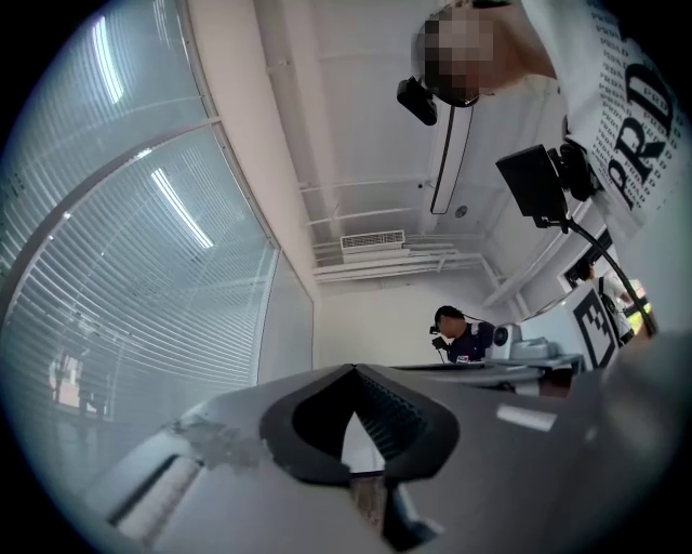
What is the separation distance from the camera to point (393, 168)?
159.2cm

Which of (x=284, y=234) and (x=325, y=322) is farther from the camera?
(x=325, y=322)

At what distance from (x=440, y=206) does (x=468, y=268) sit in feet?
6.379

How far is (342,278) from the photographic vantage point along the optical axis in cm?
229.0

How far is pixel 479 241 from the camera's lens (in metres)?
2.534

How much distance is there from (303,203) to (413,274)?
2078 millimetres

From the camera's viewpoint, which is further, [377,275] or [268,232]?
[377,275]

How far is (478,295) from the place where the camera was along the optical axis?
8.325 feet

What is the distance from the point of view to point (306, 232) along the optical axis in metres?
1.945

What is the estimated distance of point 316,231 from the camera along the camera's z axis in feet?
7.151

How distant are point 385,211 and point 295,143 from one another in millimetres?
1255

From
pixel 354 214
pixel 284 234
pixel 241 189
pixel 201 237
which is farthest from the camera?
pixel 354 214

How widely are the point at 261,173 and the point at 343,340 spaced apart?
1.976m

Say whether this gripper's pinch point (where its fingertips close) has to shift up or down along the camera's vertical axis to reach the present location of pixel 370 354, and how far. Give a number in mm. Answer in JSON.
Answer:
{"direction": "down", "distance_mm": 958}

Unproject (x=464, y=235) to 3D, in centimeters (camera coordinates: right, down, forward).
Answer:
(210.5, -73.4, 249.1)

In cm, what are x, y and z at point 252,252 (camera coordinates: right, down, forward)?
(-51.7, -13.3, 83.1)

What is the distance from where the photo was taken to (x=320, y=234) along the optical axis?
2233mm

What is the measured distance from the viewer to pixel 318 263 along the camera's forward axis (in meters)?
2.298

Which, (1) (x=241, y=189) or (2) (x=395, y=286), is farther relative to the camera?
(2) (x=395, y=286)

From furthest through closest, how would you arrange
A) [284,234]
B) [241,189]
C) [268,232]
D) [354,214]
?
[354,214] > [284,234] > [268,232] > [241,189]

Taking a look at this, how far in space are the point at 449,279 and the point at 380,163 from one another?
2286mm

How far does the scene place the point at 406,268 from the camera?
7.848 ft

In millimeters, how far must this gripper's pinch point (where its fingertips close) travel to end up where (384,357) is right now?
2190

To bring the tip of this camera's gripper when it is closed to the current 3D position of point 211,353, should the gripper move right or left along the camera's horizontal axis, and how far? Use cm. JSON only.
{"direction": "left", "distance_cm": 50.3}

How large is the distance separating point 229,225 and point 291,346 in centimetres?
107.1

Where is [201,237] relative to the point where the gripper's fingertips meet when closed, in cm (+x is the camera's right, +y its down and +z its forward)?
(-52.1, -19.3, 35.4)

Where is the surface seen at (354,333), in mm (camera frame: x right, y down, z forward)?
(111, 768, 2119)
